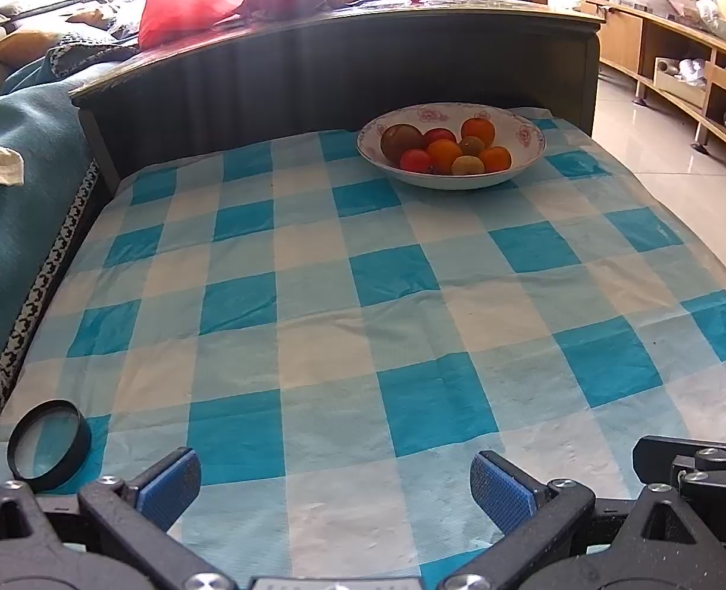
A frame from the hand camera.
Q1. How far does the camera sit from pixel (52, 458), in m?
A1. It's 0.207 metres away.

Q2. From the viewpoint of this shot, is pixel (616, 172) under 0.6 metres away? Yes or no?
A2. yes

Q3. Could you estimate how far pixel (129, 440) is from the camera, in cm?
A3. Its depth is about 22.5 centimetres.

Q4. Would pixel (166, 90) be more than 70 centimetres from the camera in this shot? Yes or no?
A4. no

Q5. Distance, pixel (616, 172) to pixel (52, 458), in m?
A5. About 0.531 metres, straight-line.

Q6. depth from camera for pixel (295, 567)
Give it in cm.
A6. Maybe 16.8 centimetres.

